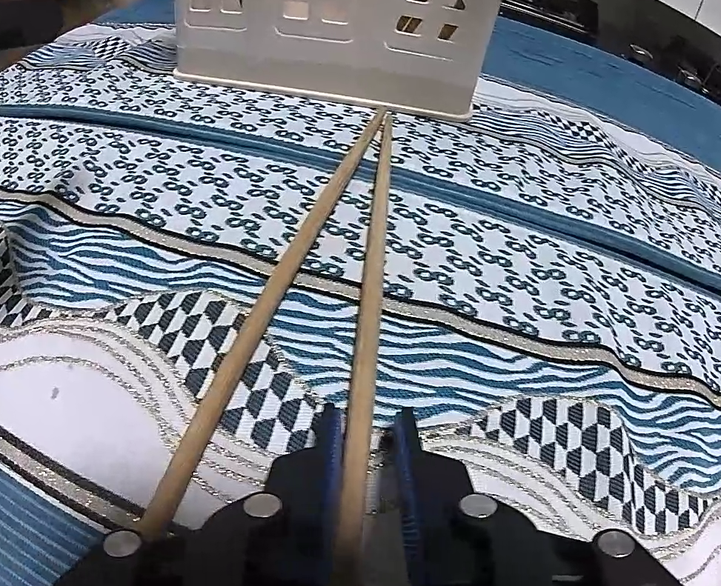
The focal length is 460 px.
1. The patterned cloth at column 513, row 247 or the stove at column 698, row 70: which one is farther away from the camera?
The stove.
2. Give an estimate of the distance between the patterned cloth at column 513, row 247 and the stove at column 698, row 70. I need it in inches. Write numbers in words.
Thirty-four inches.
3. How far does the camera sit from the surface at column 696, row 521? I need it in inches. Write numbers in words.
Four inches.
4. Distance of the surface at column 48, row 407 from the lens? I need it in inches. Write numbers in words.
Five inches.
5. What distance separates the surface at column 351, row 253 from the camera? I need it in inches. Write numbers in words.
Seven inches.
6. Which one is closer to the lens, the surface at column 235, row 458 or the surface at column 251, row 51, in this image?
The surface at column 235, row 458.
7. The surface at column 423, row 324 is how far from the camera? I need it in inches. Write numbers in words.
Six inches.
